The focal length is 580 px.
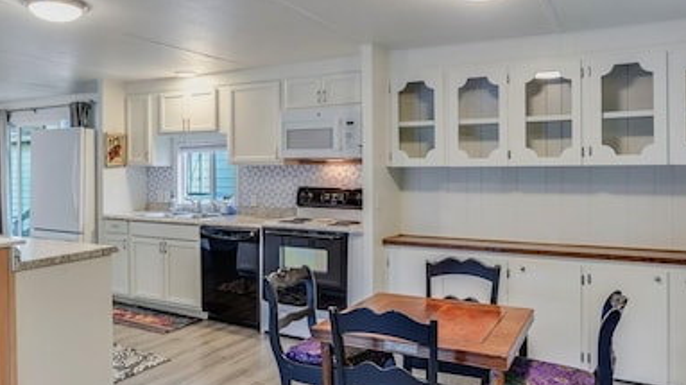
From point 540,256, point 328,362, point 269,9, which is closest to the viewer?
point 328,362

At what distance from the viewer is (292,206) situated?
5177 mm

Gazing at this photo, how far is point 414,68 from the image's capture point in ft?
14.4

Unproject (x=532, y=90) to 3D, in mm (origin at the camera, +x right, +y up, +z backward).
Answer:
(1278, 701, -4077)

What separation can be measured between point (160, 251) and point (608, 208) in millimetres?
3594

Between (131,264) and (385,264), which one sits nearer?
(385,264)

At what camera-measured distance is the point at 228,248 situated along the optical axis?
4720 millimetres

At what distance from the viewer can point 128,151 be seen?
226 inches

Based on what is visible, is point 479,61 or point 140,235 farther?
point 140,235

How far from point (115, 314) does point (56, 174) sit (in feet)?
5.28

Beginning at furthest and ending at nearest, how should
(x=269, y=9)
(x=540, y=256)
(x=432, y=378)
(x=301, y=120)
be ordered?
(x=301, y=120), (x=540, y=256), (x=269, y=9), (x=432, y=378)

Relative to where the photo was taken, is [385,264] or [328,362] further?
[385,264]

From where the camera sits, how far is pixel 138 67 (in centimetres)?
477

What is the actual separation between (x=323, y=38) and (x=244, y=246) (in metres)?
1.80

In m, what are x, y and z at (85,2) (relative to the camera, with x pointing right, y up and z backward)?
(-1.35, 1.00, -2.86)

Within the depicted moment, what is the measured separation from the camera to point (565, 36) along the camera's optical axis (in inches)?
155

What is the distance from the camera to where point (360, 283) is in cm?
435

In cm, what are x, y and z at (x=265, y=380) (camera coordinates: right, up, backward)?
(-49, -117, -362)

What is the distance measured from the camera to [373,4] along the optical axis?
3.14 metres

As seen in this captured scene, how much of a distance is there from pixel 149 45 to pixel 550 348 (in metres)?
3.37

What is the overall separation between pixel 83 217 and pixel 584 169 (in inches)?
173

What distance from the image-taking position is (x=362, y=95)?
14.1 feet

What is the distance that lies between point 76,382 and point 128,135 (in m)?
3.32
